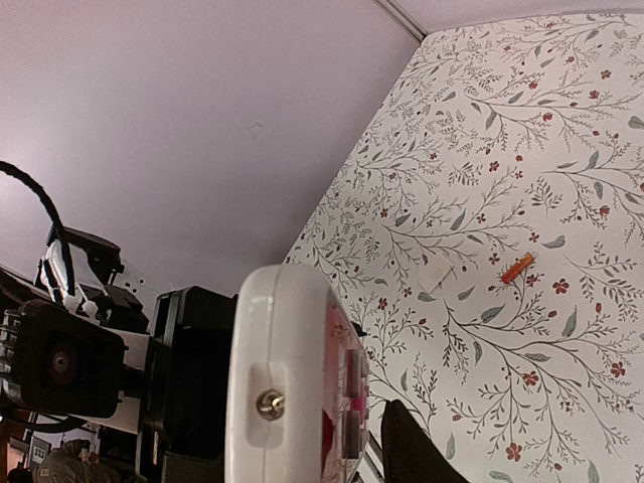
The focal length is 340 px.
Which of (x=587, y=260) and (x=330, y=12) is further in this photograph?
(x=330, y=12)

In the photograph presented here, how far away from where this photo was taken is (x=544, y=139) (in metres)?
0.363

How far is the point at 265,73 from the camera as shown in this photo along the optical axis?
68.2 centimetres

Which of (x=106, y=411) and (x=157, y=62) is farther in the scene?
(x=157, y=62)

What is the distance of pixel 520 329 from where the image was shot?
305 millimetres

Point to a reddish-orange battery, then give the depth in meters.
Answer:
(517, 268), 0.330 meters

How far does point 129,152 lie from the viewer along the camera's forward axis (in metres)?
0.627

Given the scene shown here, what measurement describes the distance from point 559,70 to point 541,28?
0.421 feet

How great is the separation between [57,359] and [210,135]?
671mm

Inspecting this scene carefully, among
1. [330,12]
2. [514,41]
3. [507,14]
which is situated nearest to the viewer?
[514,41]

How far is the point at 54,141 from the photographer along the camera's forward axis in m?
0.550

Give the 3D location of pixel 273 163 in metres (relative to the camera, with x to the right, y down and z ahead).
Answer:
(-0.113, -0.173, 0.759)

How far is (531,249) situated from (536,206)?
53 mm

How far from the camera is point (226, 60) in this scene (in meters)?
0.641

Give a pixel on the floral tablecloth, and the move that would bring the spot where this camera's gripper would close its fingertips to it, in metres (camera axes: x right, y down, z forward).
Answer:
(522,151), offset (0.259, -0.168, 0.295)

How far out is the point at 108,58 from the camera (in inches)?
21.26

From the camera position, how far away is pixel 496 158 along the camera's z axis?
1.383ft

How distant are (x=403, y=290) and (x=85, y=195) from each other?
2.174ft

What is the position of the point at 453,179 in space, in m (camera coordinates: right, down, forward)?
(0.190, -0.088, 0.475)
